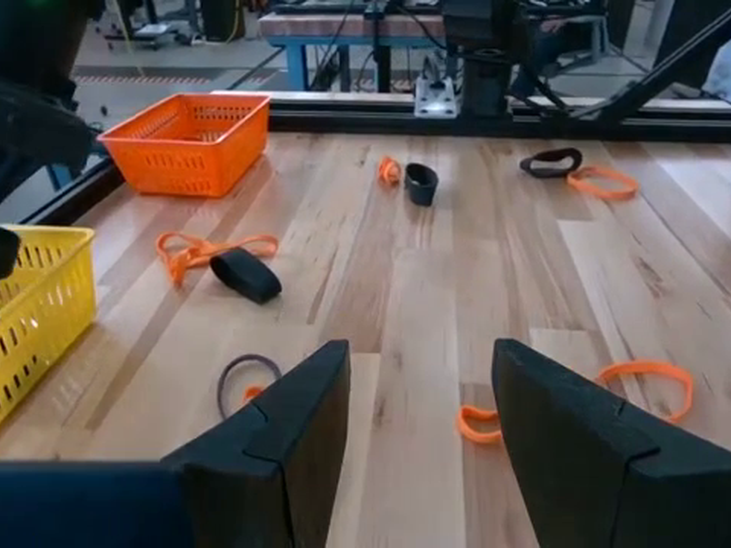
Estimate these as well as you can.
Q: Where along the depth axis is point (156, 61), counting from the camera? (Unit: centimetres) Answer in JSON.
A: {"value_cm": 484}
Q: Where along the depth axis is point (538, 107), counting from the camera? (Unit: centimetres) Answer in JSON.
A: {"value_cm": 59}
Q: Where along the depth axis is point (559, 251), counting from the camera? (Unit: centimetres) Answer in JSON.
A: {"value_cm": 37}
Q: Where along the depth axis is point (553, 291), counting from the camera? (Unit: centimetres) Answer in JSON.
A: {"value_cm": 33}
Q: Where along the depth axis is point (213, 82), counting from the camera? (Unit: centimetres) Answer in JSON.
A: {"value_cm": 412}
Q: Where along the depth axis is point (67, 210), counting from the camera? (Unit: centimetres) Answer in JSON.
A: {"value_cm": 42}
